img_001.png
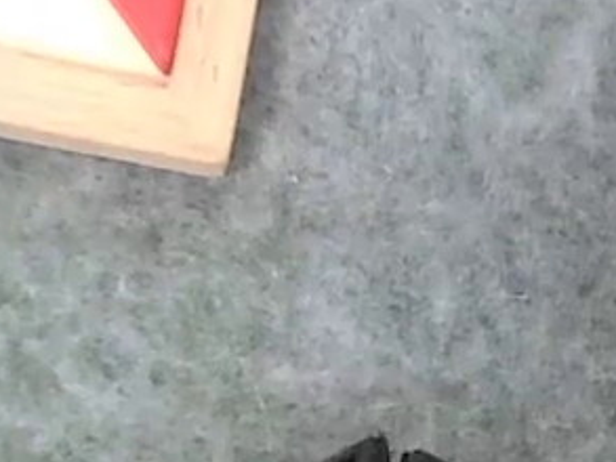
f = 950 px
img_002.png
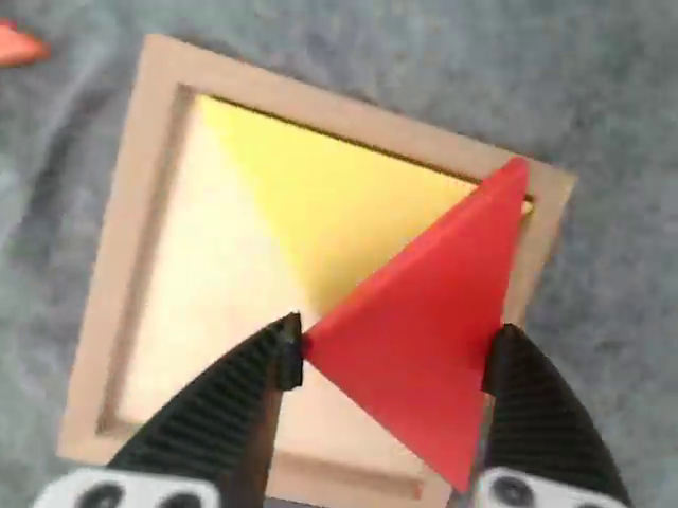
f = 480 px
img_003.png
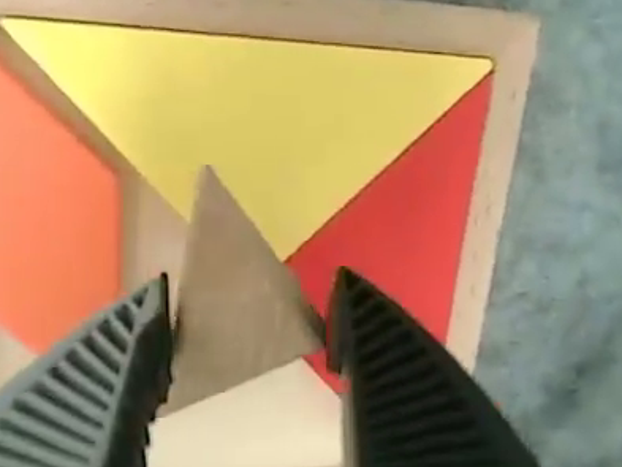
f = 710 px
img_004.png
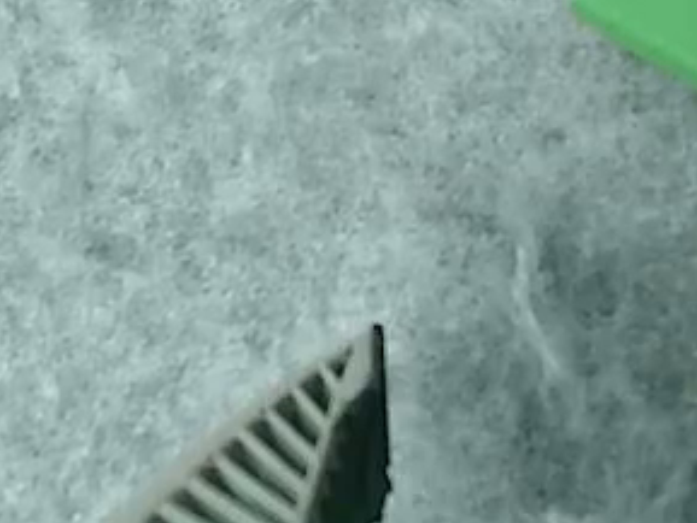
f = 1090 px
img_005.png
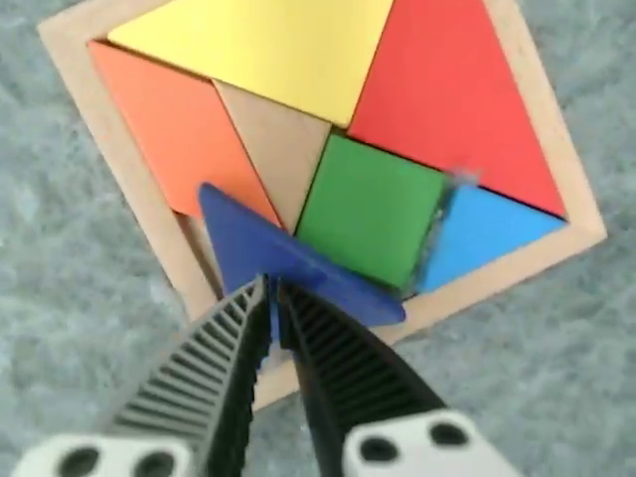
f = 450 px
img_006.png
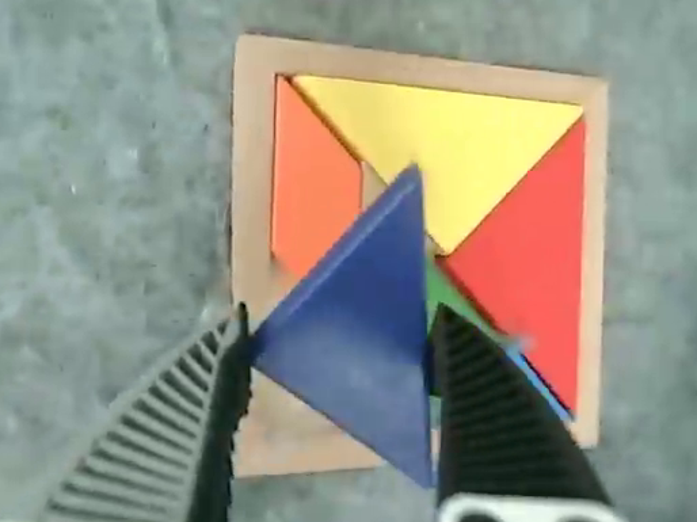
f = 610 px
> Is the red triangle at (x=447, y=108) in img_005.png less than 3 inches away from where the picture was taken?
no
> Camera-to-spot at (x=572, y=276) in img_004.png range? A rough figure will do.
around 6 inches
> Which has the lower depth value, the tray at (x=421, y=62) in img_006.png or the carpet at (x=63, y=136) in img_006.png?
the carpet
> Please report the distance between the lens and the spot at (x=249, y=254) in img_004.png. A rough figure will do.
around 7 inches
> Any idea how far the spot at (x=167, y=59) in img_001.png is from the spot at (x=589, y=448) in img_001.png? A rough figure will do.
around 3 inches
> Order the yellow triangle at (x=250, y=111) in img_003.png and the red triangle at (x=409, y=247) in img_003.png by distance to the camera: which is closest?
the yellow triangle
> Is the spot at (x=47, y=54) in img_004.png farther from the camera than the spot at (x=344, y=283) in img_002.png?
yes
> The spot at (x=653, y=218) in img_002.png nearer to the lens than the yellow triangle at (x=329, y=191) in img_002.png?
no
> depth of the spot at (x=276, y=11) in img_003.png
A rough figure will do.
around 5 inches
